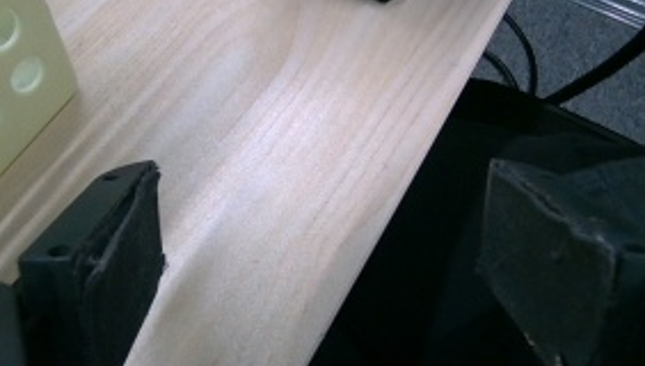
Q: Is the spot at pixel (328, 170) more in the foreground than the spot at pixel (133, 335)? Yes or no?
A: No
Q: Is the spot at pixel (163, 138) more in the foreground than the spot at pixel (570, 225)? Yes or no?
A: No
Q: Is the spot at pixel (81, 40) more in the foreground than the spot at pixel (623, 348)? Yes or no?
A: No
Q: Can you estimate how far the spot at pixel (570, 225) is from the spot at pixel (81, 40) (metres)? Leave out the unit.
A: 0.138
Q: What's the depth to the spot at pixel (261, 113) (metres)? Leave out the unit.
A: 0.141
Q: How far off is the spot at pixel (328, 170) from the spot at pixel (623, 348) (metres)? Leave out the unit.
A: 0.080
